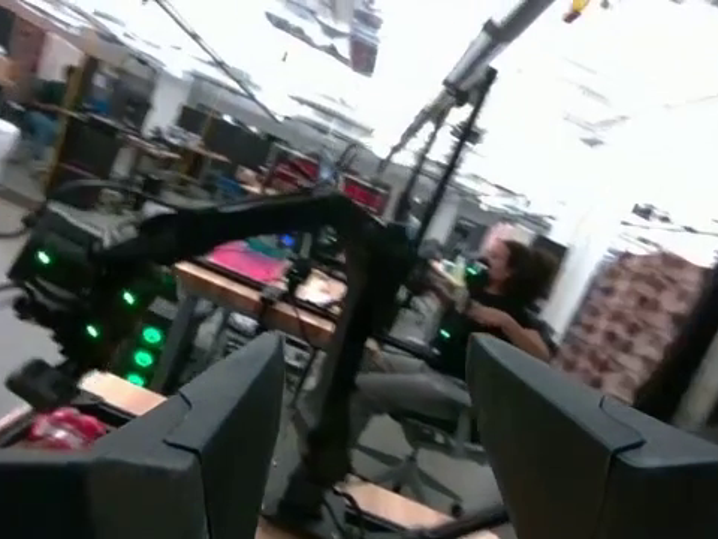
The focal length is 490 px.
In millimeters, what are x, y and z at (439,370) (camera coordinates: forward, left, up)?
(2039, -330, -422)

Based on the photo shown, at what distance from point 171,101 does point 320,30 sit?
5.596 feet

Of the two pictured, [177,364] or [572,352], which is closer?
[177,364]

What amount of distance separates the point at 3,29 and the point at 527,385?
5695 millimetres

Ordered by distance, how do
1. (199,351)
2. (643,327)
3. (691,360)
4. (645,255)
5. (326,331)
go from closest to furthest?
(691,360), (326,331), (199,351), (643,327), (645,255)

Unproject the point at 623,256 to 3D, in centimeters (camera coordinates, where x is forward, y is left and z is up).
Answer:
(367.8, -195.5, 9.3)

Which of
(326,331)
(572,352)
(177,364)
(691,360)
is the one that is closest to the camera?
(691,360)

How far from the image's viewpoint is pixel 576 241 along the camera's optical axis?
16.286 feet

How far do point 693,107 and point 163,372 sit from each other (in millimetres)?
3887

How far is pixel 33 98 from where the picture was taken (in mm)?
4536

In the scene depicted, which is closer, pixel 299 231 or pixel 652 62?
pixel 299 231

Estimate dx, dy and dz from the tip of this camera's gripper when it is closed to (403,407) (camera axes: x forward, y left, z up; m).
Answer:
(1.942, -0.178, -0.565)

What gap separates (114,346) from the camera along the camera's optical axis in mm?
491

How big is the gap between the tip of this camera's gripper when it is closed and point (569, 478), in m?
0.05

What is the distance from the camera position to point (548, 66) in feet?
12.89

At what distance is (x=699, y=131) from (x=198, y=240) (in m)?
4.39

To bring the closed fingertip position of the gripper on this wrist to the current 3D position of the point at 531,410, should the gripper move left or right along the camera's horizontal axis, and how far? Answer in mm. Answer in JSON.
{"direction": "right", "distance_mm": 23}

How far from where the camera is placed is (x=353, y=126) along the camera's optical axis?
204.43 inches

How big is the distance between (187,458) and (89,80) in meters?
5.73

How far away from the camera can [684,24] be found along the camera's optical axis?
113.48 inches

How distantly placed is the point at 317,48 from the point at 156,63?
1.67 metres

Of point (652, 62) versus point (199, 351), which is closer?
point (199, 351)

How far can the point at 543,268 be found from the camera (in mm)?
1933

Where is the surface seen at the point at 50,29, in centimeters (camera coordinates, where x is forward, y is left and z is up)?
(456.3, 301.8, 234.4)

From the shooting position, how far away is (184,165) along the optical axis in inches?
200.30

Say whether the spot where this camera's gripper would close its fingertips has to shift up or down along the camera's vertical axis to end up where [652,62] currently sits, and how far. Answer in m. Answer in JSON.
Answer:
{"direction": "up", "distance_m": 1.417}

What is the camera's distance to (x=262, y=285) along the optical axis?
176.8 centimetres
